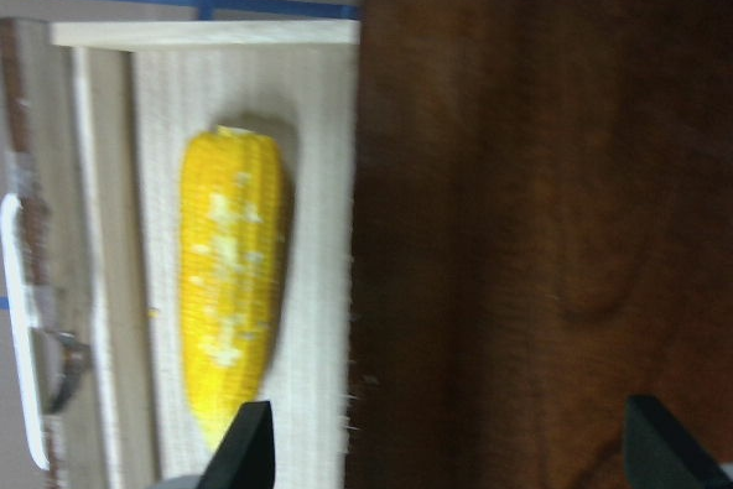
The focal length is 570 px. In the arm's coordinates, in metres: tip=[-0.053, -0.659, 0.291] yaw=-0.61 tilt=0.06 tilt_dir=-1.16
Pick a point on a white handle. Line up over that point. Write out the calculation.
White handle: pixel (26, 357)
Spot straight below the gripper: (420, 313)
Error right in the image ≈ -0.187 m
Error up in the image ≈ -0.027 m
Image right, in the arm's axes = (cos(yaw), sin(yaw)) = (cos(-0.61), sin(-0.61)) = (0.820, -0.573)
Image up, in the arm's axes = (-sin(yaw), cos(yaw)) = (0.573, 0.820)
Move = error right · image right + error up · image up = -0.187 · (0.820, -0.573) + (-0.027) · (0.573, 0.820) = (-0.169, 0.085) m
Goal = tip + move = (-0.053, -0.659) + (-0.169, 0.085) = (-0.222, -0.574) m
Distance to move = √((-0.169)² + 0.085²) = 0.189 m
Lined up already (within 0.02 m)? 0.189 ≥ 0.02, so no
